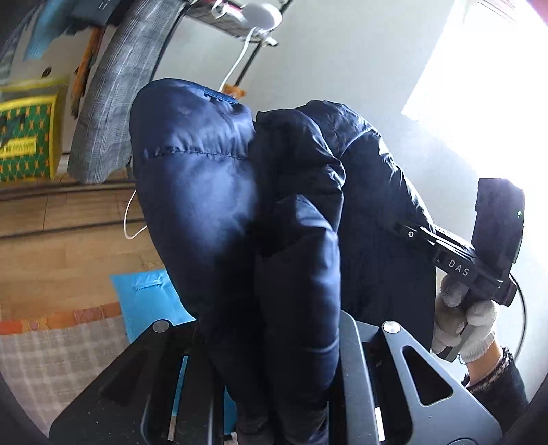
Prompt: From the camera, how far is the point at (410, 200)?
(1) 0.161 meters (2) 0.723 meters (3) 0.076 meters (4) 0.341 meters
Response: (1)

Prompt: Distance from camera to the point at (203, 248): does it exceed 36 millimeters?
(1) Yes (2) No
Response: (1)

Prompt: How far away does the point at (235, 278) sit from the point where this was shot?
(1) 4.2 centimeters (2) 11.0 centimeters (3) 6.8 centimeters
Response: (3)

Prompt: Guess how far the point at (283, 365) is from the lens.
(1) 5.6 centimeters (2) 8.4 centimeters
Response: (1)

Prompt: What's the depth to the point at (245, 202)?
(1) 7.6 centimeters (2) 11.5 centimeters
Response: (1)

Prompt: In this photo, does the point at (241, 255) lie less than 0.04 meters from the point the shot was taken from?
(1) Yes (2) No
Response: (2)

